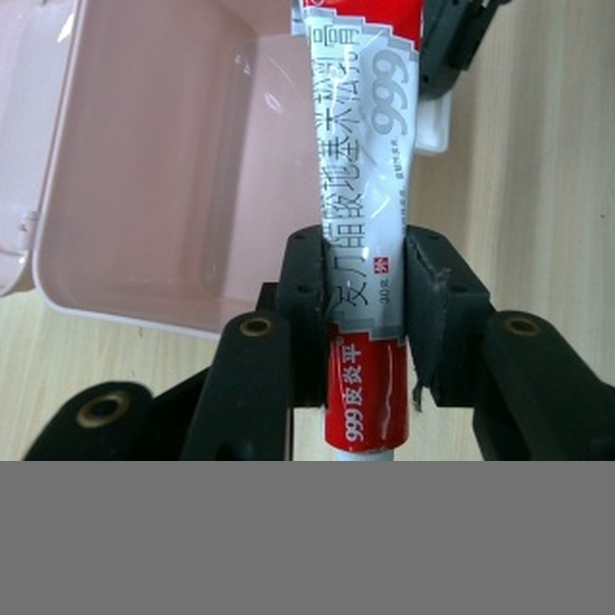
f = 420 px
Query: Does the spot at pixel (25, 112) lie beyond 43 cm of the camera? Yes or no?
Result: no
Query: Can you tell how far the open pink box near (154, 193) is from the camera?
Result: 27.6 cm
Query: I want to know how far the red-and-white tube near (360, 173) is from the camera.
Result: 8.5 cm
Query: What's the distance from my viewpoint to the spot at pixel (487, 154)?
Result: 25.9 cm
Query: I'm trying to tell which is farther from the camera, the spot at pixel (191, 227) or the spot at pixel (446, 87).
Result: the spot at pixel (191, 227)
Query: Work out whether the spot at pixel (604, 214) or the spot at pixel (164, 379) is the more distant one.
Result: the spot at pixel (164, 379)
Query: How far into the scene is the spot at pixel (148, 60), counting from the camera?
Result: 26.2 cm
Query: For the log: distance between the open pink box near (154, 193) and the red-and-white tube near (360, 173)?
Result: 22.0 cm
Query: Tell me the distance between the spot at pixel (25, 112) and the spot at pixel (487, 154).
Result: 29.8 cm
